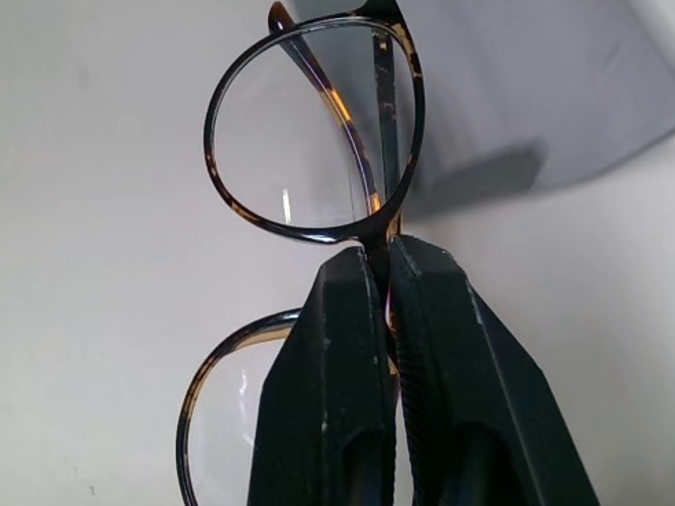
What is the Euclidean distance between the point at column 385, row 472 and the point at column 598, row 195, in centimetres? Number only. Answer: 18.1
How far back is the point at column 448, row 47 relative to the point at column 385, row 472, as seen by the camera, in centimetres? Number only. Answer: 15.9
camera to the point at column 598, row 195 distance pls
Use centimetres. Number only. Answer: 21.0
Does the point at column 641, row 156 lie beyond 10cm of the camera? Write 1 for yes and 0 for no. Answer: 1
